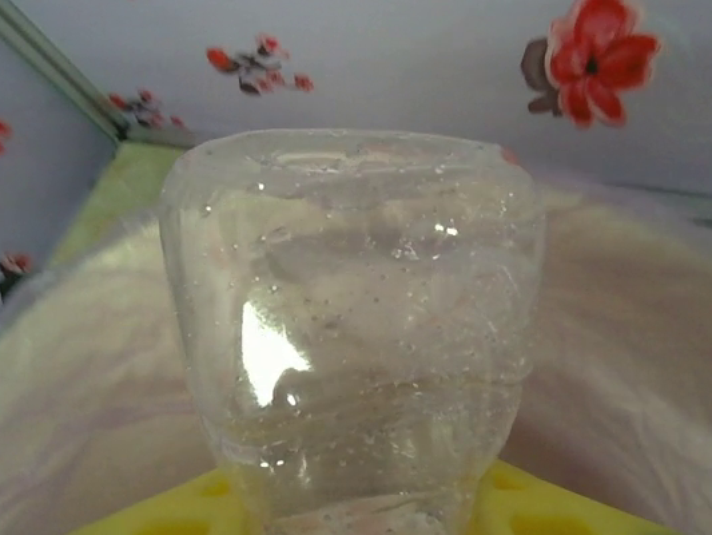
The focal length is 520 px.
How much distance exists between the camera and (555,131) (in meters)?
0.43

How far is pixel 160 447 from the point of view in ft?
0.67

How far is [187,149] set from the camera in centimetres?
64.5

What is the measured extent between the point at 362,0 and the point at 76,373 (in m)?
0.34

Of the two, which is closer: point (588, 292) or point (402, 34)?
point (588, 292)

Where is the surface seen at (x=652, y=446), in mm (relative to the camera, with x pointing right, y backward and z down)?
(103, -178, 62)

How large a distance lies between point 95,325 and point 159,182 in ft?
1.62

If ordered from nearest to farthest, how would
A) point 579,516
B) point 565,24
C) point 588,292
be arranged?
1. point 579,516
2. point 588,292
3. point 565,24

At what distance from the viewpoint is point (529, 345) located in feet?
0.65

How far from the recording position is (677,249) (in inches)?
4.30

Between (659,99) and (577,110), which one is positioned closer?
(659,99)

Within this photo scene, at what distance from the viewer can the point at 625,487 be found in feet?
0.62

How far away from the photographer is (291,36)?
0.46m

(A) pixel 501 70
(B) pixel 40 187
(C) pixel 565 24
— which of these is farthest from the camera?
(B) pixel 40 187

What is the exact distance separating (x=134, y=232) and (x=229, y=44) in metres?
0.39

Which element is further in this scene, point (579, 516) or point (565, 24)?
point (565, 24)

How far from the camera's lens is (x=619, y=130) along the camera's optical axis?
1.330ft

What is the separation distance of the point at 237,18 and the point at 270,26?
0.03 metres

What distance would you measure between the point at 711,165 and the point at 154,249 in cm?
41.6

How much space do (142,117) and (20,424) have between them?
2.005 ft

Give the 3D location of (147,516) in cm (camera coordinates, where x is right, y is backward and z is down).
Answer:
(-2.9, -7.0, 3.5)

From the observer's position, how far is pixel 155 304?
6.98 inches

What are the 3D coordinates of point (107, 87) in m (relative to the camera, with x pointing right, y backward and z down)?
(-0.316, -0.659, -0.228)
